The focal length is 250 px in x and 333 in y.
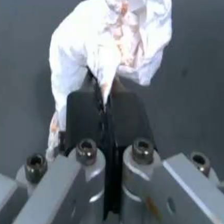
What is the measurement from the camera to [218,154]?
15.1cm

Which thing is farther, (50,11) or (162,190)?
(50,11)

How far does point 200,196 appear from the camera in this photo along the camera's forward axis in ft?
0.25

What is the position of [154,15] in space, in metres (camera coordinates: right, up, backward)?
(0.020, 0.035, -0.123)

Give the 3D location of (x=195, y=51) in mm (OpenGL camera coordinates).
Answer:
(61, 34, -192)

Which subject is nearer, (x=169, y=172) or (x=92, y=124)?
(x=169, y=172)

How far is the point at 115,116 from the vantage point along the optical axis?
11.1 centimetres

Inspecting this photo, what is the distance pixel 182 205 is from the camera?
79 millimetres

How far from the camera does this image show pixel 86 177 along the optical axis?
0.295 feet

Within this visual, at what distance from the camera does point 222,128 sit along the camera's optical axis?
16.1 centimetres

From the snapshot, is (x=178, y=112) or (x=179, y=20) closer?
(x=178, y=112)

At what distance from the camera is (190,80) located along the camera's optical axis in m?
0.18

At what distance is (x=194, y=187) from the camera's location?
78 millimetres

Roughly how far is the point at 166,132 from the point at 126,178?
0.211 feet

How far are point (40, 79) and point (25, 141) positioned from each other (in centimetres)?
3.7

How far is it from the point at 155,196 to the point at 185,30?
137mm

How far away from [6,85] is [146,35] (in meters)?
0.09

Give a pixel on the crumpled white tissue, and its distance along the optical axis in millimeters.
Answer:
(118, 36), 122 millimeters
